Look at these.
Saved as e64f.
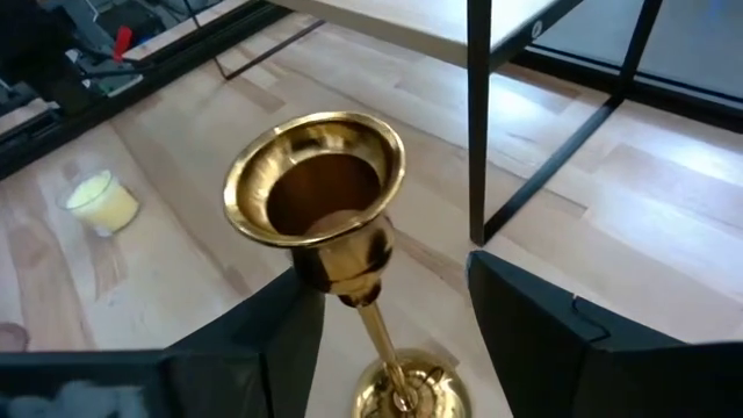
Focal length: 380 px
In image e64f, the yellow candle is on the left.
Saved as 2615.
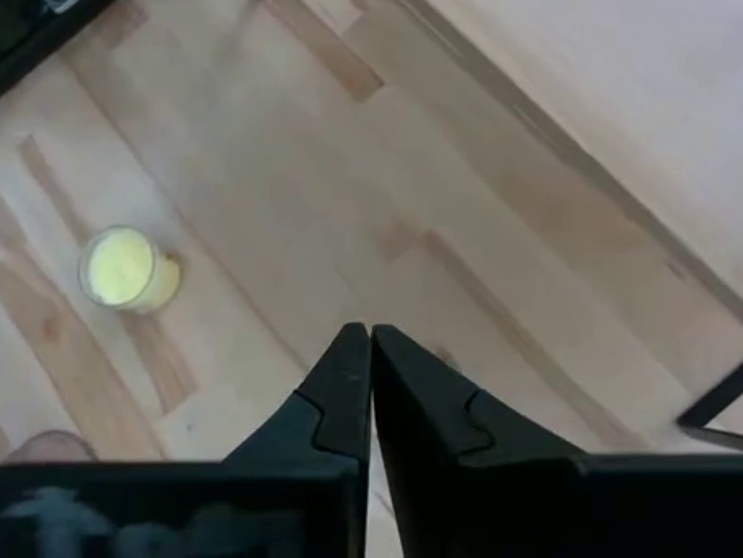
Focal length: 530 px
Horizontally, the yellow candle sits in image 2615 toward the left.
